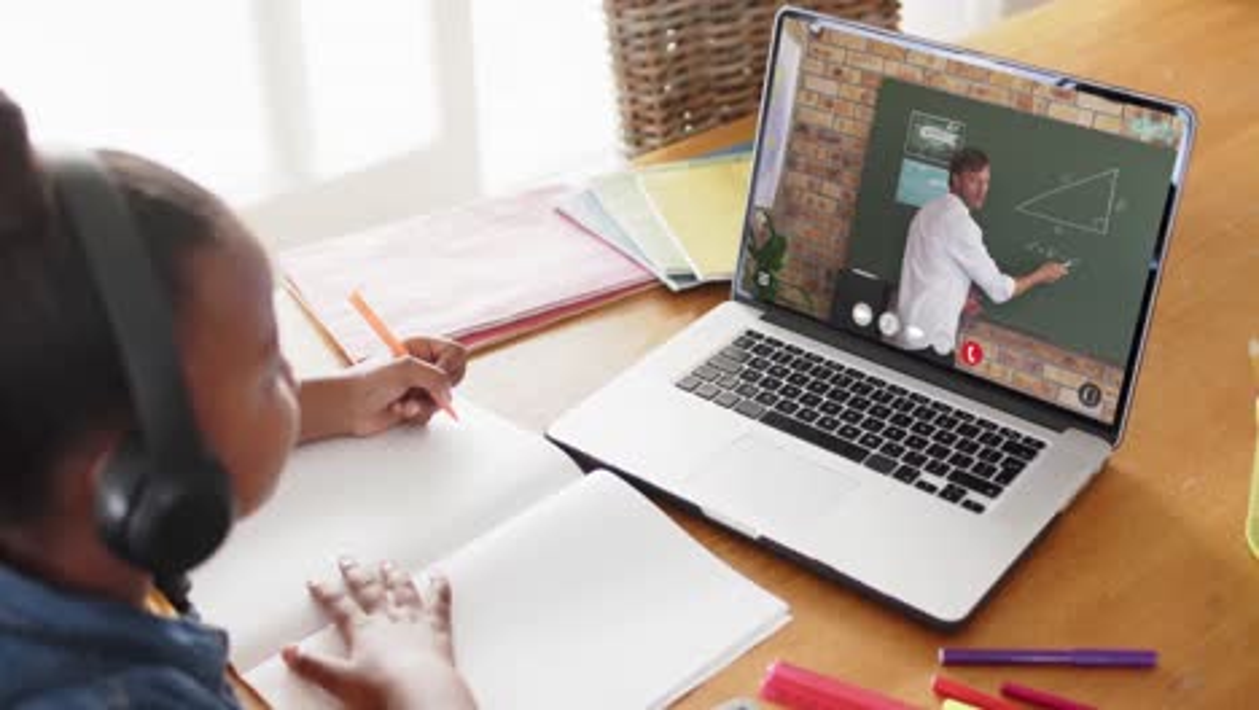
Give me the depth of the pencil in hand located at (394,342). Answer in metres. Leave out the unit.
1.78

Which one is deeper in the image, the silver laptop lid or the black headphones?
silver laptop lid

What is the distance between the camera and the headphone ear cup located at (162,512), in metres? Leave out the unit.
1.23

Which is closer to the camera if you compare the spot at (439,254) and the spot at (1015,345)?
spot at (1015,345)

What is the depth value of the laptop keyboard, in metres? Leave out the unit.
1.70

